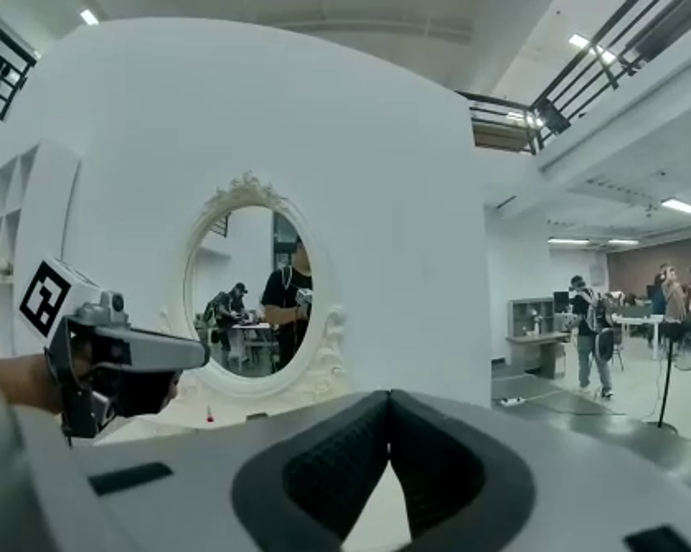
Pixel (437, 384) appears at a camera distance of 765 millimeters.
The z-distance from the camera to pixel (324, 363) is 758 millimeters.
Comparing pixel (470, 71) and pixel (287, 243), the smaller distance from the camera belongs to pixel (287, 243).
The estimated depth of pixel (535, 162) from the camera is 2369 millimeters.
